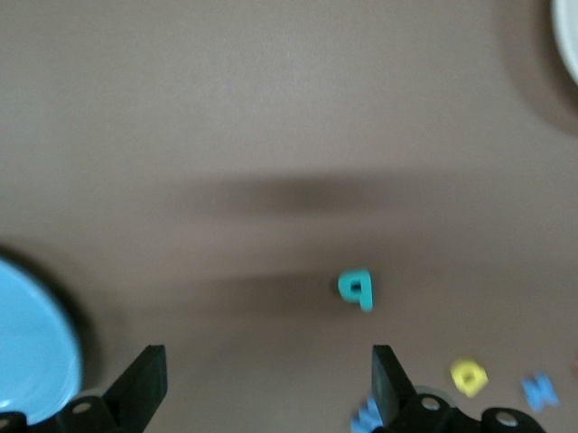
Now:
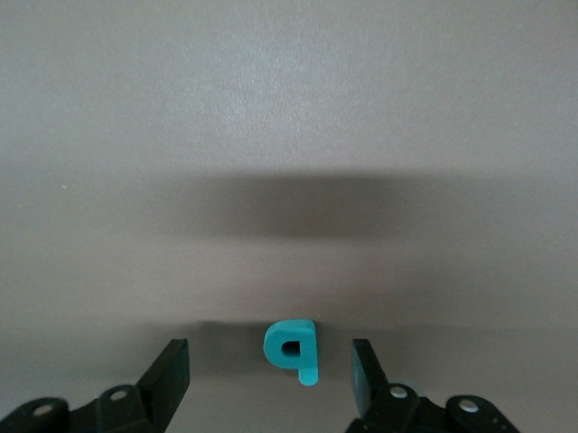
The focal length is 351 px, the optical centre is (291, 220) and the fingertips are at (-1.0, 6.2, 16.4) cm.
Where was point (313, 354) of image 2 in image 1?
[369, 291]
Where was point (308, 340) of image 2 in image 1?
[366, 283]
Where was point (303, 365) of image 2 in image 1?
[363, 299]
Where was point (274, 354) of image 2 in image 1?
[345, 293]
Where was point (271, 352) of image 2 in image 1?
[344, 292]
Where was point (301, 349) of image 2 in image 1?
[362, 289]
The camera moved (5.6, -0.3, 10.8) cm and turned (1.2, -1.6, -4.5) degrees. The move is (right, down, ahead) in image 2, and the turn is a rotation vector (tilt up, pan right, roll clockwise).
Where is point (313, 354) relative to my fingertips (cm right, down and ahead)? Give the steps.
Match in image 1: (369, 291)
Lens distortion: small
Without the rotation = (369, 291) rotated by (-1.2, 1.6, 4.5) degrees = (374, 306)
Disparity in x = 374 - 313 = 61 px
Pixels from centre = 374 - 291 = 83 px
Depth = (focal length * move right - pixels from centre * move ahead) / disparity = (351 * 5.6 - 83 * 10.8) / 61 = (1965.6 - 896.4) / 61 = 1069.2 / 61 = 17.5 cm
Right of the camera = (x - centre x) * depth / focal length = (313 - 291) * 17.5 / 351 = 1.1 cm
Down from the camera = (y - centre y) * depth / focal length = (354 - 220) * 17.5 / 351 = 6.7 cm
From the fingertips = (right, down, depth) - fingertips = (1.1, 6.7, 17.5) - (-1.0, 6.2, 16.4) = (2.1, 0.5, 1.1) cm
Is that point where the fingertips would close? maybe
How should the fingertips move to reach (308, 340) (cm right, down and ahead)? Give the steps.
Match in image 1: (366, 283)
Lens distortion: small
Without the rotation = (366, 283) rotated by (-1.2, 1.6, 4.5) degrees = (371, 297)
Disparity in x = 371 - 308 = 63 px
Pixels from centre = 371 - 291 = 80 px
Depth = (focal length * move right - pixels from centre * move ahead) / disparity = (351 * 5.6 - 80 * 10.8) / 63 = (1965.6 - 864) / 63 = 1101.6 / 63 = 17.5 cm
Right of the camera = (x - centre x) * depth / focal length = (308 - 291) * 17.5 / 351 = 0.8 cm
Down from the camera = (y - centre y) * depth / focal length = (340 - 220) * 17.5 / 351 = 6.0 cm
From the fingertips = (right, down, depth) - fingertips = (0.8, 6.0, 17.5) - (-1.0, 6.2, 16.4) = (1.8, -0.2, 1.1) cm
Is that point where the fingertips would close? maybe
